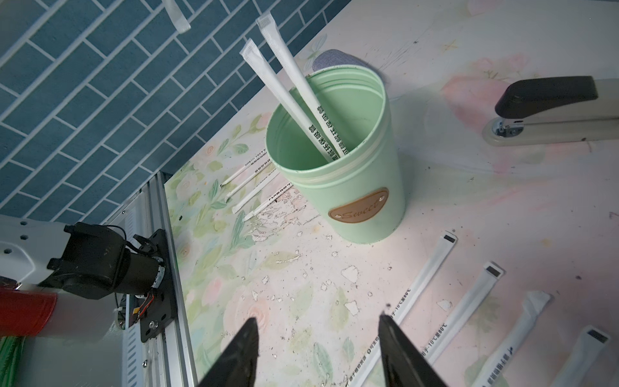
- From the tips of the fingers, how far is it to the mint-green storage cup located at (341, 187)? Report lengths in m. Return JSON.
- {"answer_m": 0.102}
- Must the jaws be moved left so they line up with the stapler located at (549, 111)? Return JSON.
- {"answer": false}
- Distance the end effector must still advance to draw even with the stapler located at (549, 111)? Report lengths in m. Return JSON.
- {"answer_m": 0.164}
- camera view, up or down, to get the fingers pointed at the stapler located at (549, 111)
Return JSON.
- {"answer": "up"}
